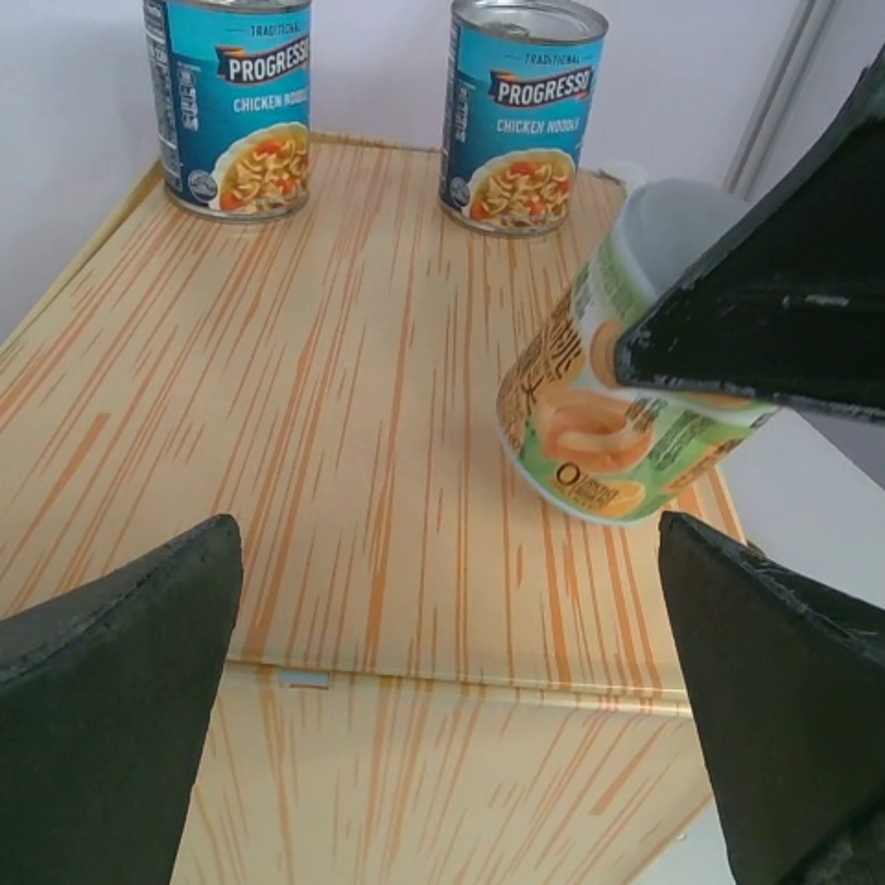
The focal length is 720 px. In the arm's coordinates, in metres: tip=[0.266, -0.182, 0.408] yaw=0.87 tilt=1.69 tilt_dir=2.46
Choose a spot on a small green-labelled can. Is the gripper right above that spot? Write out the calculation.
Small green-labelled can: at (609, 415)
Going straight down, the gripper lands at: (409, 712)
Error right in the image ≈ 0.049 m
Error up in the image ≈ 0.063 m
Image right, in the arm's axes = (cos(yaw), sin(yaw)) = (cos(0.87), sin(0.87)) = (0.645, 0.764)
Image up, in the arm's axes = (-sin(yaw), cos(yaw)) = (-0.764, 0.645)
Move = error right · image right + error up · image up = 0.049 · (0.645, 0.764) + 0.063 · (-0.764, 0.645) = (-0.017, 0.078) m
Target = tip + move = (0.266, -0.182) + (-0.017, 0.078) = (0.249, -0.104) m
Length of the move = √((-0.017)² + 0.078²) = 0.080 m
Lined up (within 0.02 m)? 0.080 ≥ 0.02, so no
